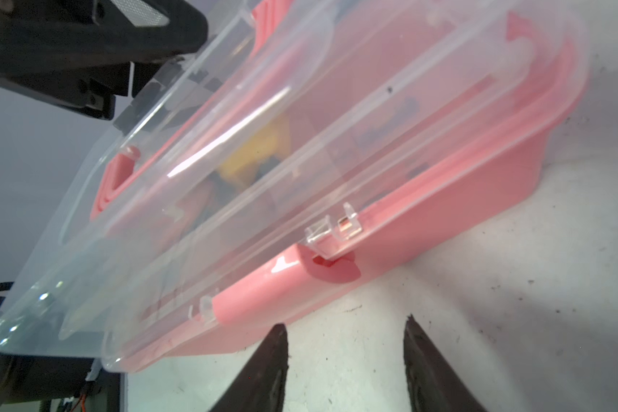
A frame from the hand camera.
how far is the pink handle at (295, 279) off the gripper centerline, left or right? A rough figure will do.
Left 17 millimetres.
In the wrist cam view, is the pink handle at (295, 279) up or down from where the gripper points, and by how much? A rough figure will do.
Up 26 millimetres.
